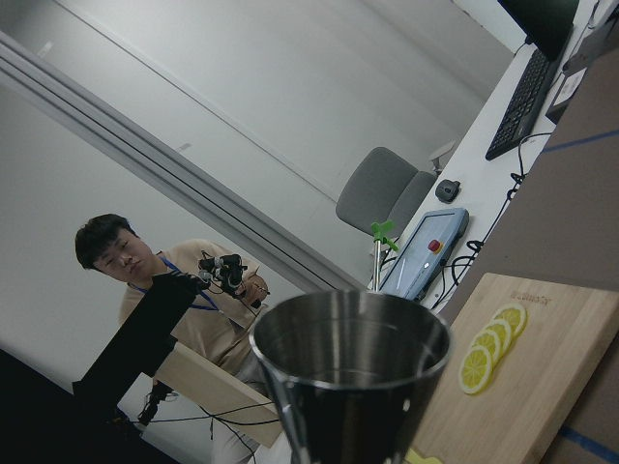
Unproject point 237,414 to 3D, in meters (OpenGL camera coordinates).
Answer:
(-0.204, -0.505, -1.264)

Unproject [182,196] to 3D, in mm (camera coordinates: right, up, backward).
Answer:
(-183, 54, -644)

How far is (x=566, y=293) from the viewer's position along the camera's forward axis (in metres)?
0.501

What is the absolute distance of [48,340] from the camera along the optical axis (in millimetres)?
2371

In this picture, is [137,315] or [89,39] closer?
[137,315]

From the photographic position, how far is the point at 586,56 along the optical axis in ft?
3.068

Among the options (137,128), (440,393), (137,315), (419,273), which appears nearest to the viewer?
(440,393)

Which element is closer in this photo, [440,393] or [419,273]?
[440,393]

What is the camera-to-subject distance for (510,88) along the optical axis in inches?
56.28

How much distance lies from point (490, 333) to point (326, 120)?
2335 mm

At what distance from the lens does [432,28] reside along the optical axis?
2354mm

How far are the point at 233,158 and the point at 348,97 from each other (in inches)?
31.82

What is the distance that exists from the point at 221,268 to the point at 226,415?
41.5cm

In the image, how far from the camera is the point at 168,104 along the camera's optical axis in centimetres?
254.4

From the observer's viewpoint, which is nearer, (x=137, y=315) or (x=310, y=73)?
(x=137, y=315)

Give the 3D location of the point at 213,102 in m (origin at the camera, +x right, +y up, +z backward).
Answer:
(-0.557, 0.758, -2.589)

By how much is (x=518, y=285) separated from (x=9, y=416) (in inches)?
100.79

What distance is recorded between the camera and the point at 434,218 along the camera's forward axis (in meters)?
1.226

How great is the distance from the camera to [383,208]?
2152mm

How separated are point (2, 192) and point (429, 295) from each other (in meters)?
2.342

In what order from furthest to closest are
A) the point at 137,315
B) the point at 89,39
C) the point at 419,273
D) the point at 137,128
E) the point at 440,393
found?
the point at 89,39 > the point at 137,315 > the point at 419,273 > the point at 137,128 > the point at 440,393

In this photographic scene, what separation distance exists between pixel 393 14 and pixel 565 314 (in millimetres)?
2329

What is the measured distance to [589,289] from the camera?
0.476m
